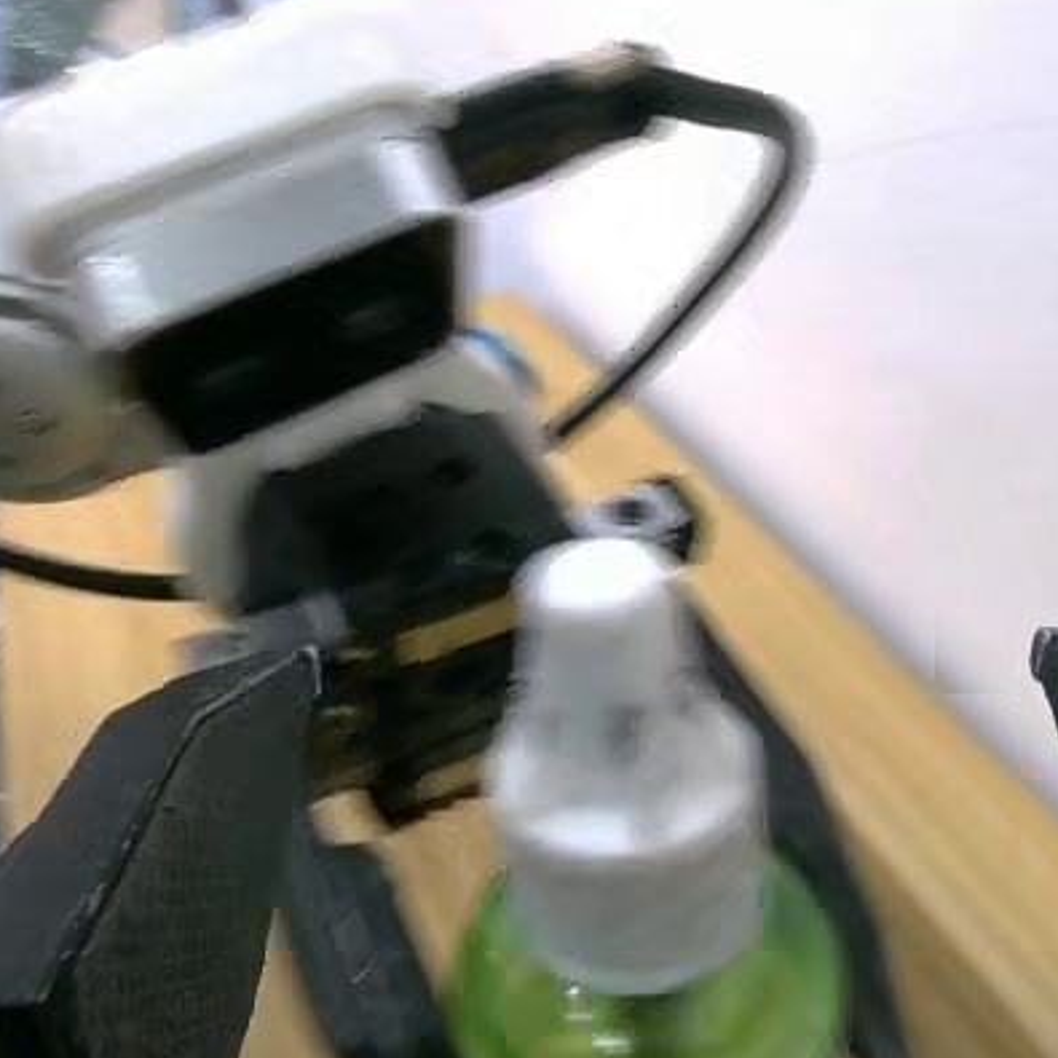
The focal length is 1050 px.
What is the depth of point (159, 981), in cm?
6.7
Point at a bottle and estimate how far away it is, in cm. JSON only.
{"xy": [649, 981], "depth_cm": 11.1}
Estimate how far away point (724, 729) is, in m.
0.11
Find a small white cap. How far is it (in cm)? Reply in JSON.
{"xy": [625, 780], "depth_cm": 10.3}
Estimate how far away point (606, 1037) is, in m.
0.11
